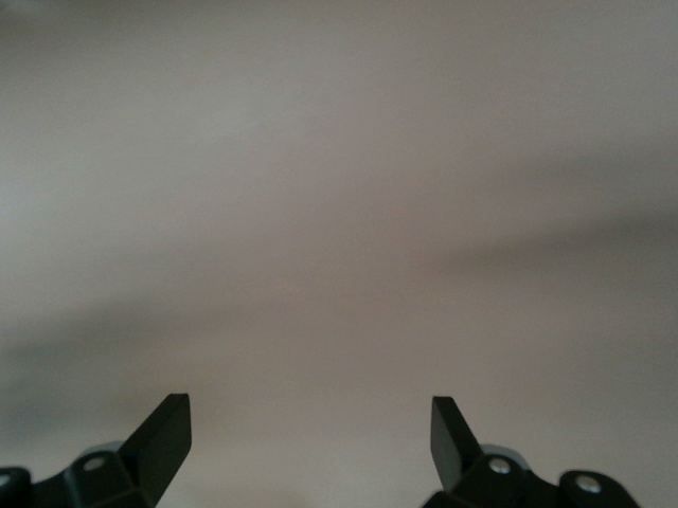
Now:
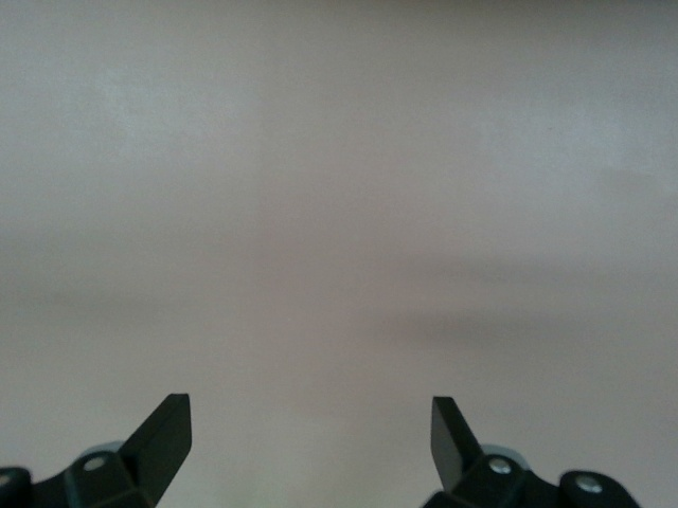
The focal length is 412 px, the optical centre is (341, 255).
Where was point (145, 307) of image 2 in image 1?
[362, 333]
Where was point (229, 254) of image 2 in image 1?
[440, 260]
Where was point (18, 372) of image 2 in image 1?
[260, 412]
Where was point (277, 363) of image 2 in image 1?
[517, 368]
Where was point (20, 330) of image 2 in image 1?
[253, 375]
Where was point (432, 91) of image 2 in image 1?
out of view
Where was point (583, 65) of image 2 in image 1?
out of view
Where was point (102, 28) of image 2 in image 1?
[258, 57]
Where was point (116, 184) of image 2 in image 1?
[307, 216]
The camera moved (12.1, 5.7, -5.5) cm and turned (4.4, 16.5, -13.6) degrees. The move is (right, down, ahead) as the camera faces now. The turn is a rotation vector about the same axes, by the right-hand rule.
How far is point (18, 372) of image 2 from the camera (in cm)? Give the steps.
In image 1: (260, 412)
Lens distortion: small
Corrected for the turn = (260, 412) rotated by (-4.4, -16.5, 13.6) degrees = (74, 429)
Shift in y = 429 - 372 = 57 px
Pixels from centre = 429 - 255 = 174 px
Depth = (focal length * move down - pixels from centre * move ahead) / shift = (412 * 5.7 - 174 * (-5.5)) / 57 = (2348.4 - (-957)) / 57 = 3305.4 / 57 = 58.0 cm
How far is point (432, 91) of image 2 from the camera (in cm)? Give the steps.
In image 1: out of view, so can't triangulate
Estimated depth ~ 52.8 cm
